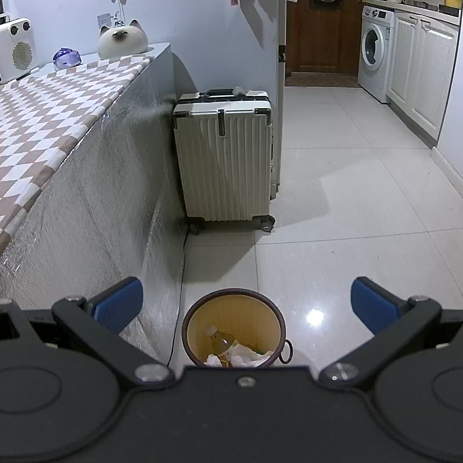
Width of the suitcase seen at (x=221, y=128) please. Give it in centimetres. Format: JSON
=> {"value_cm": 33.8}
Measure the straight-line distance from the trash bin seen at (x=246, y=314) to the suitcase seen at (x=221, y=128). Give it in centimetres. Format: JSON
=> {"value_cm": 61.3}
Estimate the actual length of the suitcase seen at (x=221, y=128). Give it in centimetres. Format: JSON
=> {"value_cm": 52.5}
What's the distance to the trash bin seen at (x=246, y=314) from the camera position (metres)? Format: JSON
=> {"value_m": 0.838}
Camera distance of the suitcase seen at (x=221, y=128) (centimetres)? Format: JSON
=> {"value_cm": 108.6}
